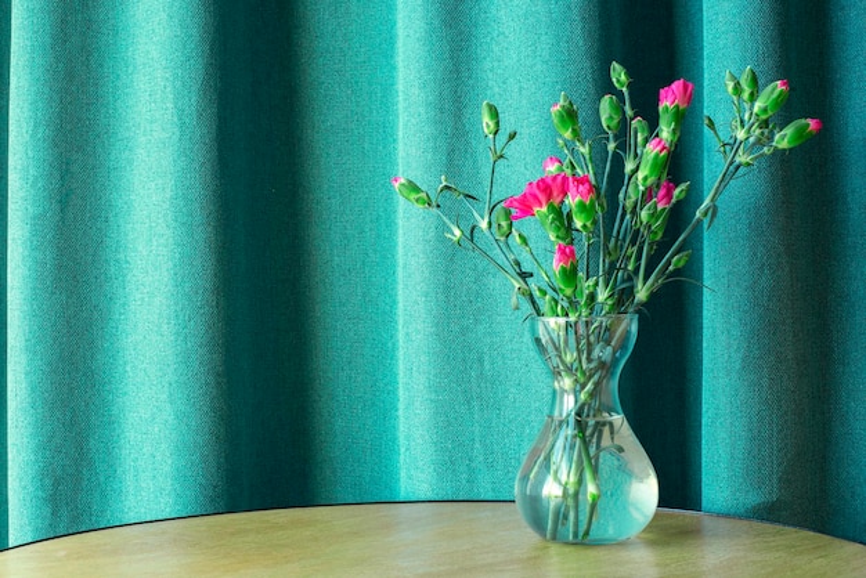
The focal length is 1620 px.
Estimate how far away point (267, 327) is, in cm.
136.8
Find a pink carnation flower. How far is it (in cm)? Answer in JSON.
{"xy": [538, 195], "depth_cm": 102.8}
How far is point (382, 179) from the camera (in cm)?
137.7
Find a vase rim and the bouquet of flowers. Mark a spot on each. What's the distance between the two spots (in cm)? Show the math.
Vase rim: at (587, 317), depth ≈ 106.2 cm
Bouquet of flowers: at (599, 266), depth ≈ 114.3 cm
Difference in the image plane ≈ 3.8 cm
Depth difference = 114.3 - 106.2 = 8.1 cm
Total distance = √(difference in the image plane² + depth difference²) = √(3.8² + 8.1²) = 8.9 cm
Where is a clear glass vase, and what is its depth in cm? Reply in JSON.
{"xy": [587, 439], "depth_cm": 106.3}
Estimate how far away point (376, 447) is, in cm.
138.0
